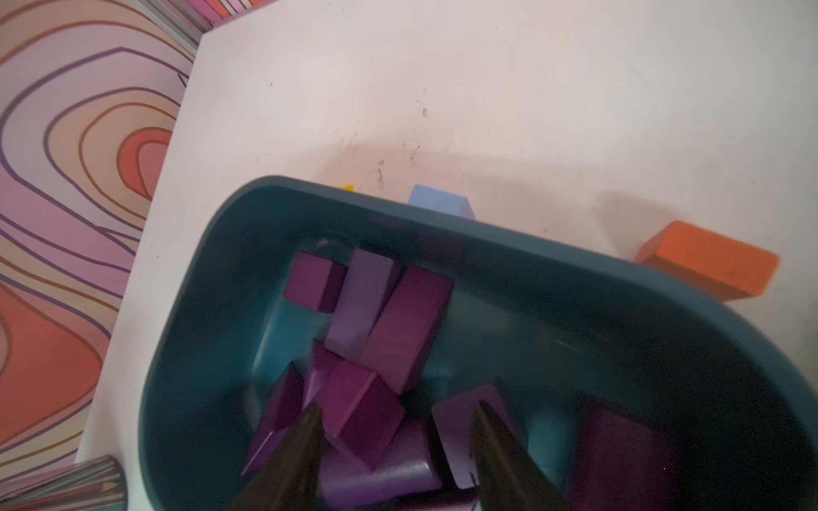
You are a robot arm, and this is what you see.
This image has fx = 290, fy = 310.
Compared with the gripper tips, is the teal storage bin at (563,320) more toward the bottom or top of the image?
Top.
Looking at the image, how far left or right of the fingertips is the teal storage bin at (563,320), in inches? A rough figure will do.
Right 3 in.
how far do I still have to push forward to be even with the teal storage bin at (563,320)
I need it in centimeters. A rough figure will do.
5 cm.
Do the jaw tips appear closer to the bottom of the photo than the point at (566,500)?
No.
